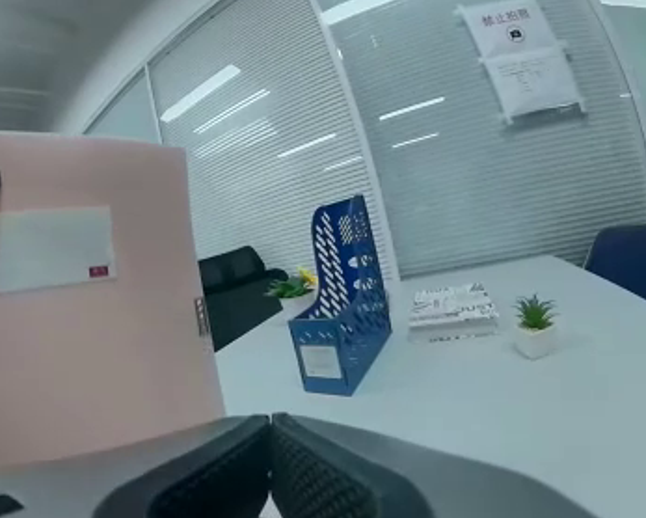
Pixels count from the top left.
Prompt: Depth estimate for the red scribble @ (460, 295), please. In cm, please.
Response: No red scribble in view, so I can't say.

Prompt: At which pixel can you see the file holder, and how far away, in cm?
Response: (341, 297), 59.5 centimeters

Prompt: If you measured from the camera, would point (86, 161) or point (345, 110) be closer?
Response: point (86, 161)

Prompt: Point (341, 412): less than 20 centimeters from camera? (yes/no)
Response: no

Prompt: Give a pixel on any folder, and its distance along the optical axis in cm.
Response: (49, 297), 13.2 centimeters

